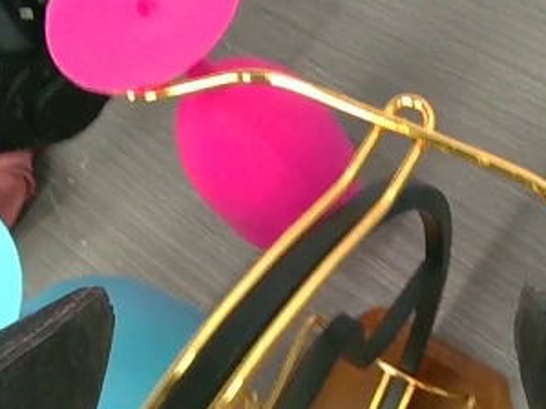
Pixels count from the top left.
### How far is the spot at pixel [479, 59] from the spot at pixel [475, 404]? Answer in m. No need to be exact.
0.24 meters

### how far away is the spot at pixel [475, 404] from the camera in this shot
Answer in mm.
404 millimeters

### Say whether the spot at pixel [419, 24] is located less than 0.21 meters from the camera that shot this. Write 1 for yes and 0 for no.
0

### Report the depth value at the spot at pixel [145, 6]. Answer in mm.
260 millimeters

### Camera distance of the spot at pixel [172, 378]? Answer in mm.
176 millimeters

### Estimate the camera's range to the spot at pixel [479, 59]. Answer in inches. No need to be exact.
19 inches

